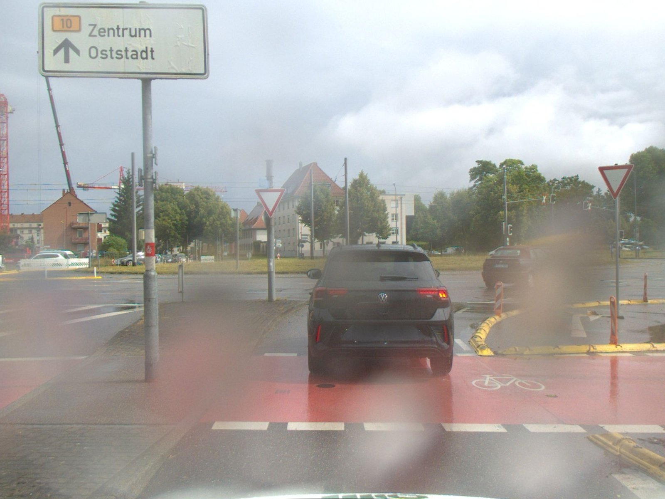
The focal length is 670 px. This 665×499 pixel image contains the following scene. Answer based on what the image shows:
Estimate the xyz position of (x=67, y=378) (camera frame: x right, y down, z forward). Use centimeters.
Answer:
(-141, 66, 360)

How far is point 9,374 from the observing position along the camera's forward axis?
3743 mm

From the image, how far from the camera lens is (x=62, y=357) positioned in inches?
142

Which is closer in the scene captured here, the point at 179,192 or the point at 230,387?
the point at 230,387

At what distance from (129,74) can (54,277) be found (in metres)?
4.47

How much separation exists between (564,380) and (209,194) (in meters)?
12.0

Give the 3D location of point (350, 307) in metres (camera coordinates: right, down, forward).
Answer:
(0.20, 0.62, 7.57)

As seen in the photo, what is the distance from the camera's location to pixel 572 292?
1643 centimetres

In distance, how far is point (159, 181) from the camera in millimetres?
7747

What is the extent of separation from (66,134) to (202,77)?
4220 mm

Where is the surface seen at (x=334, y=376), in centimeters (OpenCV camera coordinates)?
(3, 139, 768)

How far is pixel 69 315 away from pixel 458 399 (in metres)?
4.91

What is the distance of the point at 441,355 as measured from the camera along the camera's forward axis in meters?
7.55

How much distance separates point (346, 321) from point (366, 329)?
25 centimetres

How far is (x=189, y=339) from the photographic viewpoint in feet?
35.4

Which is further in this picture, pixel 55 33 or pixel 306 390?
pixel 306 390

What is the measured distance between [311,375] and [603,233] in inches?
381

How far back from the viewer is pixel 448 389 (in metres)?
7.42

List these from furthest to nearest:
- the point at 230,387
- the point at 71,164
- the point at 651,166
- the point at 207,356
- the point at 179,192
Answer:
the point at 651,166, the point at 207,356, the point at 179,192, the point at 230,387, the point at 71,164

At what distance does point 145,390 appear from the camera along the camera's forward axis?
7417mm

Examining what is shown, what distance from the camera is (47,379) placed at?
3525 millimetres

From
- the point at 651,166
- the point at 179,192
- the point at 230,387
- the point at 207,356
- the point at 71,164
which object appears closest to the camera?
the point at 71,164

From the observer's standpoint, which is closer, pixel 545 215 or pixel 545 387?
pixel 545 387
